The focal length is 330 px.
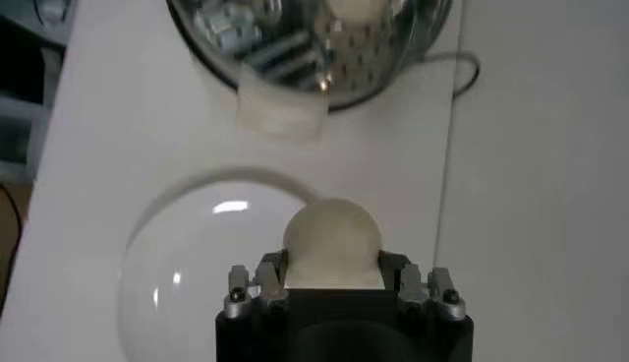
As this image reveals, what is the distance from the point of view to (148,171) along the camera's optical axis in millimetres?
455

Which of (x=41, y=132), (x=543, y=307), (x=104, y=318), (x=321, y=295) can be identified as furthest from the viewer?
(x=41, y=132)

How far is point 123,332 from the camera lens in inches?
16.18

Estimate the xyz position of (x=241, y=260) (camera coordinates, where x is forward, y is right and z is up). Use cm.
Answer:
(47.1, -11.1, -10.9)

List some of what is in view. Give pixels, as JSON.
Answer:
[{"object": "bun", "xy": [332, 241]}]

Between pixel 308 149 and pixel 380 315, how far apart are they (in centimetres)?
37.9

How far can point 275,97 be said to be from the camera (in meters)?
0.301

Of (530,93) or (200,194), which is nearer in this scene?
(200,194)

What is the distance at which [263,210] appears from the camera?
47.2 centimetres

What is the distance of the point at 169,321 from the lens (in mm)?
441

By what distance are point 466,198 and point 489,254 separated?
0.106 m

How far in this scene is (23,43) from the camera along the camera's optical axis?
2.642 ft

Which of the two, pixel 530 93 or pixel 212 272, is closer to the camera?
pixel 212 272

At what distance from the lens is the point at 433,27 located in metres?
0.320

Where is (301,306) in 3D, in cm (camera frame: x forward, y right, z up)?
(15.4, -0.8, -5.7)

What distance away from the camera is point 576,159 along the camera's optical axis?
61.6 cm

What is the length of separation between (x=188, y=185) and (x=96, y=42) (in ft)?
0.769

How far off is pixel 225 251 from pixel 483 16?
605 millimetres
